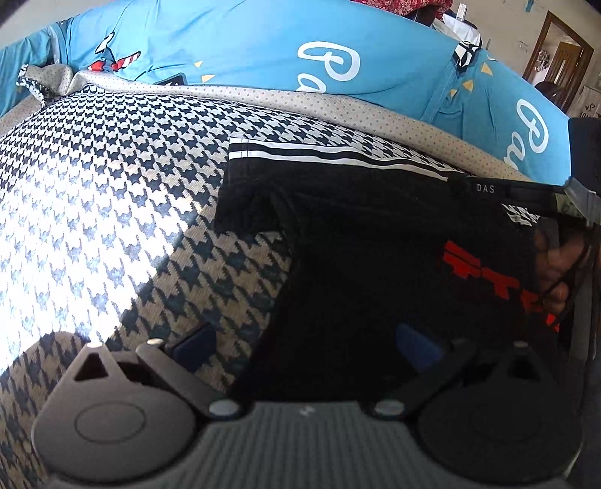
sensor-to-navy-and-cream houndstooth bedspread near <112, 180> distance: 7.9 inches
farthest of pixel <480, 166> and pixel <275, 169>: pixel <480, 166>
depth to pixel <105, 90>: 12.1 inches
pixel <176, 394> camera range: 2.6 inches
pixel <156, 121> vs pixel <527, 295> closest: pixel <527, 295>
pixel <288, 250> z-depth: 7.6 inches
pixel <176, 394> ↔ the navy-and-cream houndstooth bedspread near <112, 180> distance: 8.7 inches
